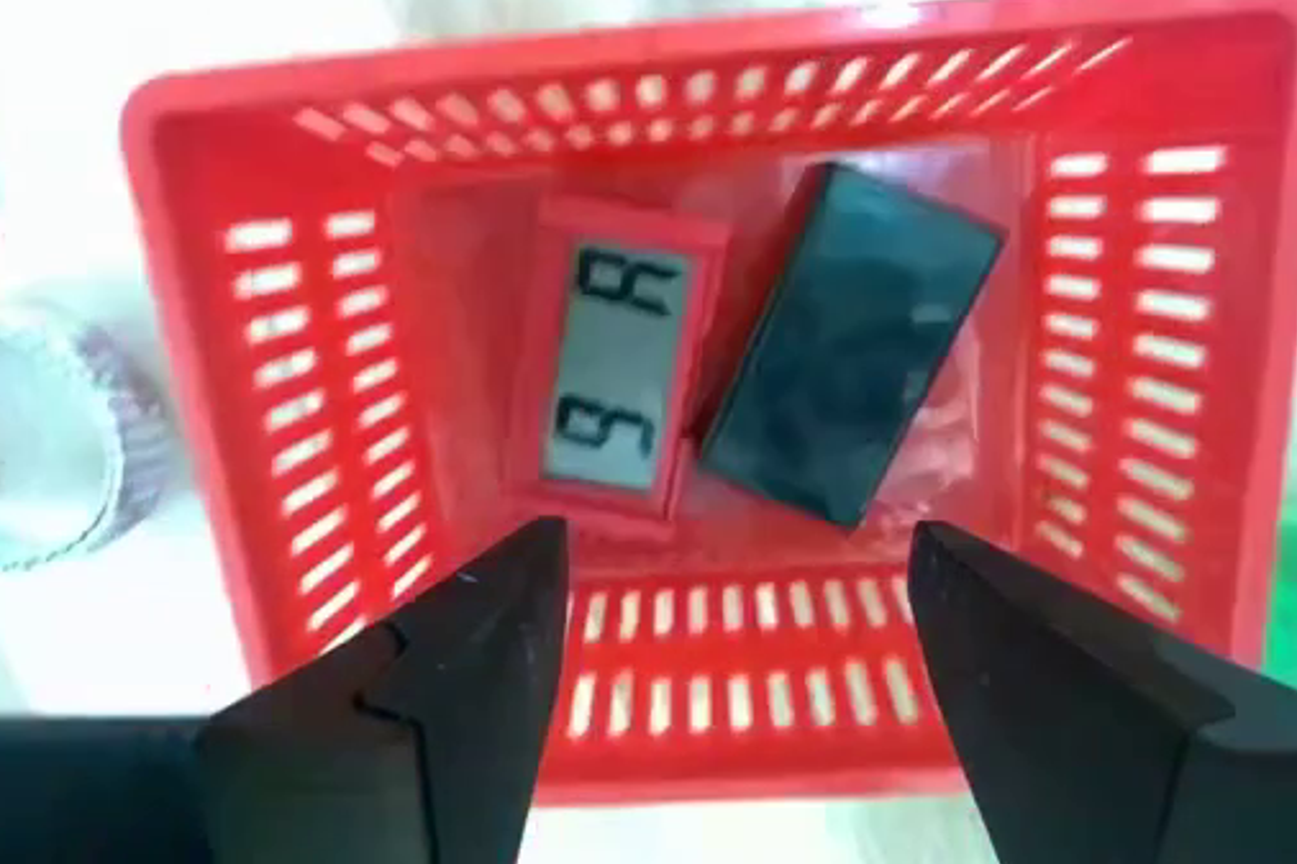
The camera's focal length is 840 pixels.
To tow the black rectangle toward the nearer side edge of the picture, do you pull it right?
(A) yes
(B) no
(A) yes

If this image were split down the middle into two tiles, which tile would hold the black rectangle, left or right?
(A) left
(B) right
(B) right

